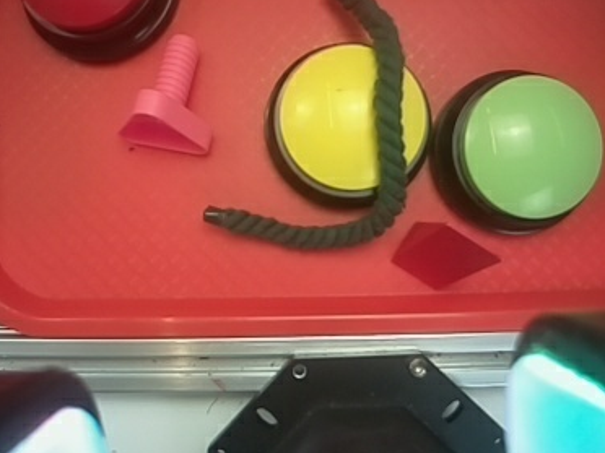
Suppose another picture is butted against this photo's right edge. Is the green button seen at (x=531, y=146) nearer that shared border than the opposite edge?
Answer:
yes
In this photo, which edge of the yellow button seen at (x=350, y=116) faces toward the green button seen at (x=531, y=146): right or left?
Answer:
right
